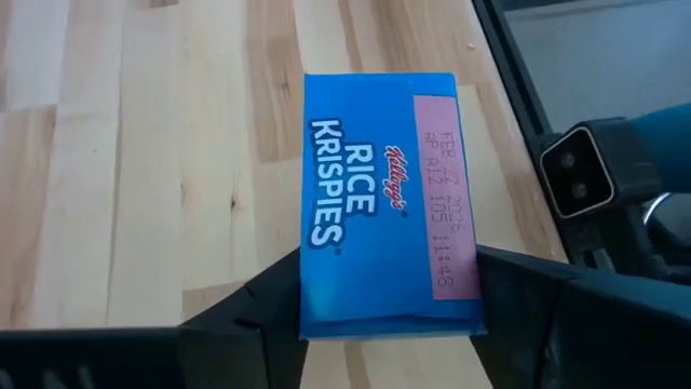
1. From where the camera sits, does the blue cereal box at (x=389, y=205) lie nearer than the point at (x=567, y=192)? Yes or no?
Yes
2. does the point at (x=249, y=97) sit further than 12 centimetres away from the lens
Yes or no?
Yes
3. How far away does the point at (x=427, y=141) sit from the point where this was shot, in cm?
9.4 centimetres
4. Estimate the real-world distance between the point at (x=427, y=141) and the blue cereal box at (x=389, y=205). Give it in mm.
22 millimetres
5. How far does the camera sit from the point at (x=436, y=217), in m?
0.086 metres
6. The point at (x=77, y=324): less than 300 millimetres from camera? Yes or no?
Yes
